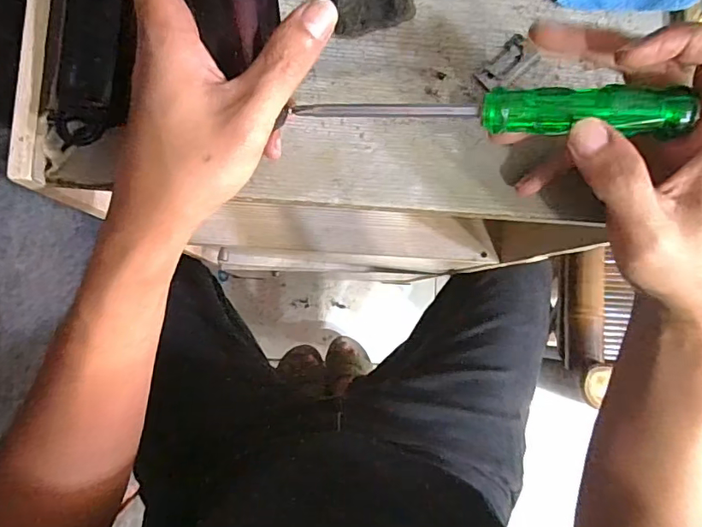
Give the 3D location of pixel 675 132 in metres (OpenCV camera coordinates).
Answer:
(0.151, -0.061, 0.233)

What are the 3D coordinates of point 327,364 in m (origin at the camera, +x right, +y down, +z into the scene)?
(-0.051, 0.216, 1.067)

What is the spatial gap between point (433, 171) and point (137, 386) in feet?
0.725

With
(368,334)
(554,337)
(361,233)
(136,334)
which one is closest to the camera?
(136,334)

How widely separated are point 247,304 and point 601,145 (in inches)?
38.80

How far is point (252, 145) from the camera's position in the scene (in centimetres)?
23.7

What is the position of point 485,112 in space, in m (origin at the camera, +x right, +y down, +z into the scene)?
(0.066, -0.074, 0.246)

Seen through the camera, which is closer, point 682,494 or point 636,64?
point 636,64

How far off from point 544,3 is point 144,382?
1.126 ft

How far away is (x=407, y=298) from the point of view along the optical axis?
1214 mm

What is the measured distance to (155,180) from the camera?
0.232m

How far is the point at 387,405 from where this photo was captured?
64.7 cm

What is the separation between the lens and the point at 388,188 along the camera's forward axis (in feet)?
0.982

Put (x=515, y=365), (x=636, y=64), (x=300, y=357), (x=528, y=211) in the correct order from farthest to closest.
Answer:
(x=300, y=357)
(x=515, y=365)
(x=528, y=211)
(x=636, y=64)

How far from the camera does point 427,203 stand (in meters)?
0.298

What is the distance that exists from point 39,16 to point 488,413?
1.855 ft

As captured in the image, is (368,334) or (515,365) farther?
(368,334)

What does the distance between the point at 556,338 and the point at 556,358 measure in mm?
33

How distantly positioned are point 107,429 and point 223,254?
411mm

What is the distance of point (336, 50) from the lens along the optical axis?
0.980ft

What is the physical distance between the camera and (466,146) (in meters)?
0.304

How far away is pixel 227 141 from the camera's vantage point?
0.231 metres

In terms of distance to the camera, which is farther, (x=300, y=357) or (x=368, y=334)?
(x=368, y=334)
